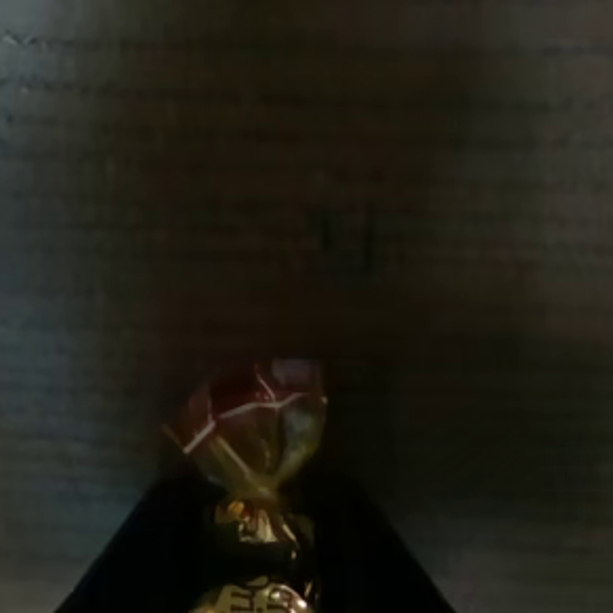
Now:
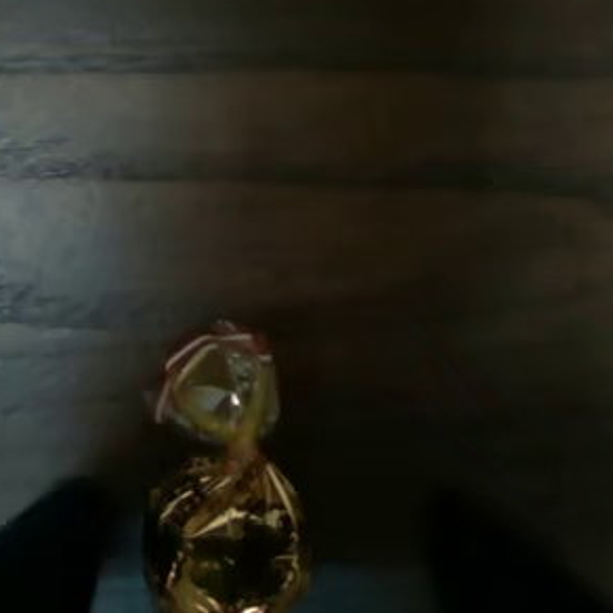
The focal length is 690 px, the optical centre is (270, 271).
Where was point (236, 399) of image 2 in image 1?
moved
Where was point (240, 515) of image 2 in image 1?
moved
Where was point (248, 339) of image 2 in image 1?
moved
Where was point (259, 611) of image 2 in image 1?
out of view
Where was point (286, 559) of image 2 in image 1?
moved
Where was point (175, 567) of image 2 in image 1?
on the gripper
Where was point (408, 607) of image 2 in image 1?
on the gripper
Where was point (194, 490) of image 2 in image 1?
on the gripper
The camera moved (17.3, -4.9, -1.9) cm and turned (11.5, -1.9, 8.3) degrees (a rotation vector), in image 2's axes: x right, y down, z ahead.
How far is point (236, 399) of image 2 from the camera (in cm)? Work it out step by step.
In image 1: it moved, so can't triangulate
Depth by eye ≈ 8.8 cm
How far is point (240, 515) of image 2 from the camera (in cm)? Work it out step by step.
In image 1: it moved, so can't triangulate
Depth by eye ≈ 8.6 cm
